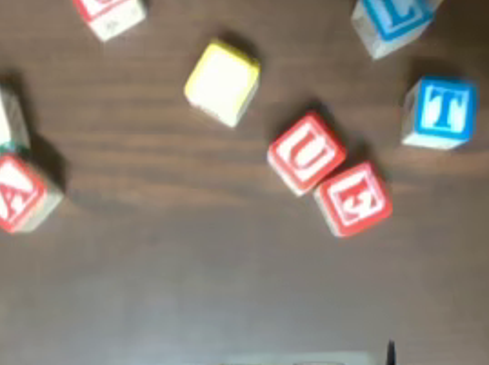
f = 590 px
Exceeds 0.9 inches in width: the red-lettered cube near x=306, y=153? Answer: yes
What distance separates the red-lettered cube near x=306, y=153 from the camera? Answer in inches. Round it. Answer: Close to 12 inches.
